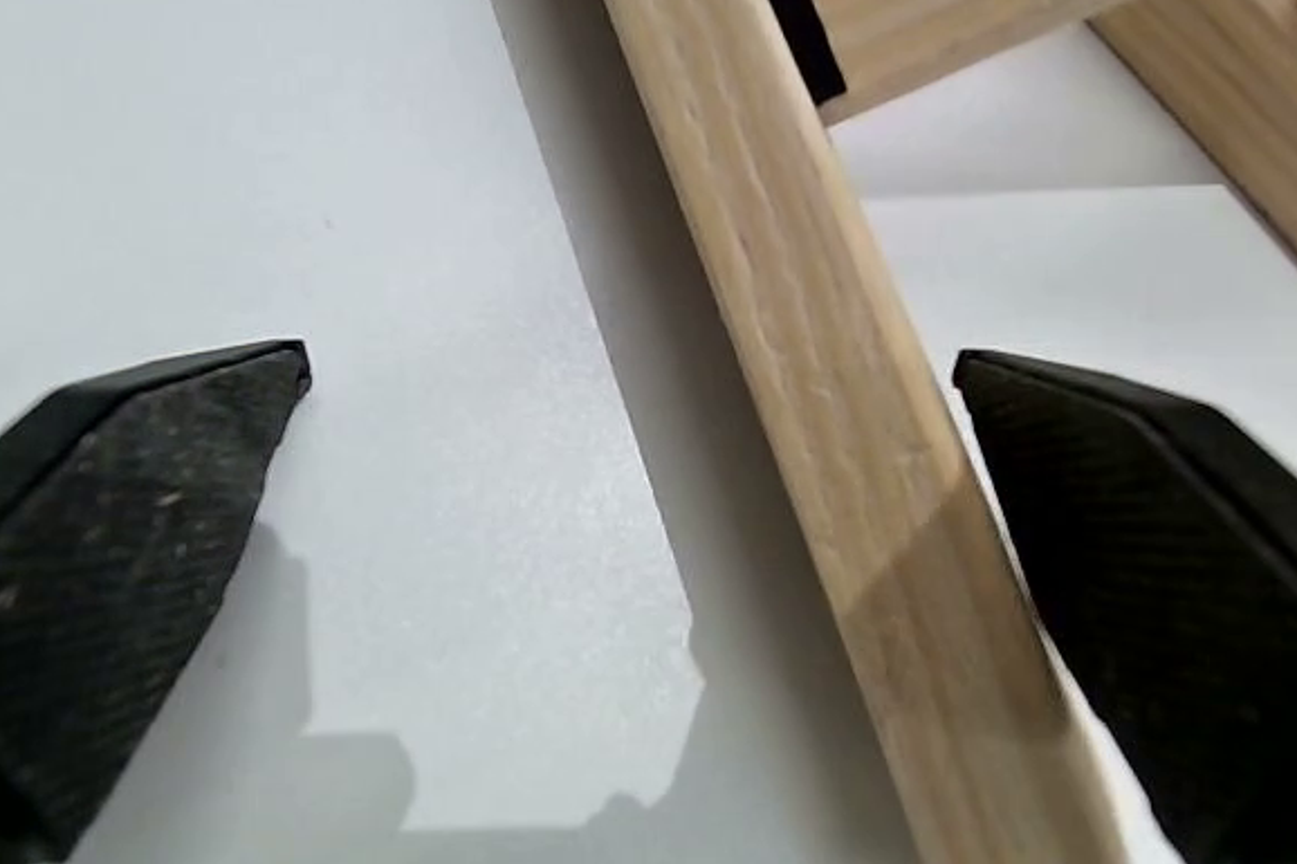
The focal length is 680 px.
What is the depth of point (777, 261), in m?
0.084
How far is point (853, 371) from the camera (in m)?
0.081
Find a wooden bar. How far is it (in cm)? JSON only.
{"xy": [986, 748], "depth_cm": 7.3}
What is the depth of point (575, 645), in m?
0.097
